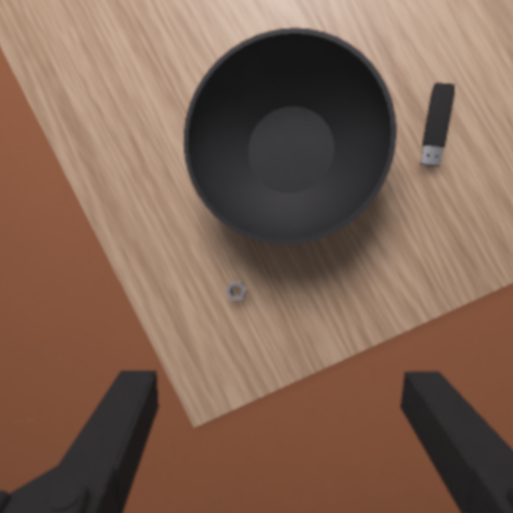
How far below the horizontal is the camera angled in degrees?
79°.
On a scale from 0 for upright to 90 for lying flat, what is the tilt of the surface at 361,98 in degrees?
39°.
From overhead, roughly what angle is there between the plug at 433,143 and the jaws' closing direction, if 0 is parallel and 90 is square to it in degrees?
82°.
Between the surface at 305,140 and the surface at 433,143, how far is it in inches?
3.3 in.
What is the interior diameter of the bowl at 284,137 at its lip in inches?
4.8 in.
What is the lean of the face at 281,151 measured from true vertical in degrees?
90°.
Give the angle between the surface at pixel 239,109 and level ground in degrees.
39°.
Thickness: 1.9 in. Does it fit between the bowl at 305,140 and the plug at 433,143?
Nope.
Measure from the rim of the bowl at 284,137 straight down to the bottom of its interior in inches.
1.5 in.
